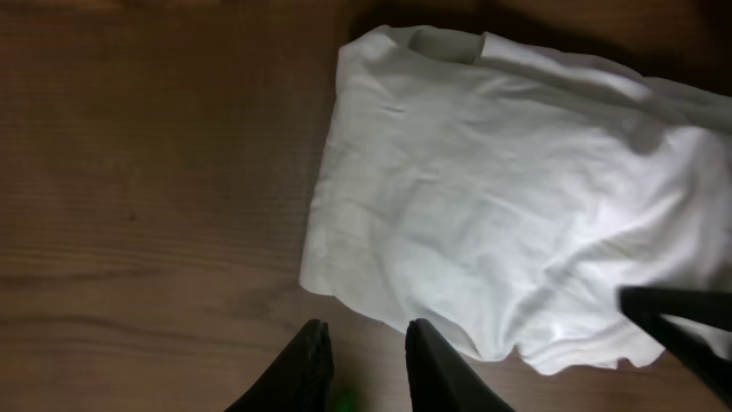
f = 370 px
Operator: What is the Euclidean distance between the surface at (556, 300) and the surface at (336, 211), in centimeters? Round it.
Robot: 13 cm
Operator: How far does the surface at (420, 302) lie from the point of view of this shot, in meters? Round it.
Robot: 0.22 m
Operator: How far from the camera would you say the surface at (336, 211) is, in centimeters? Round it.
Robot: 21 cm
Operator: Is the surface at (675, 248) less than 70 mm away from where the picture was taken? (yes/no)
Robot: No
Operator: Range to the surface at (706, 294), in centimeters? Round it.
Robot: 16 cm
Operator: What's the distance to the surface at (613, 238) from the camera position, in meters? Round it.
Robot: 0.18 m
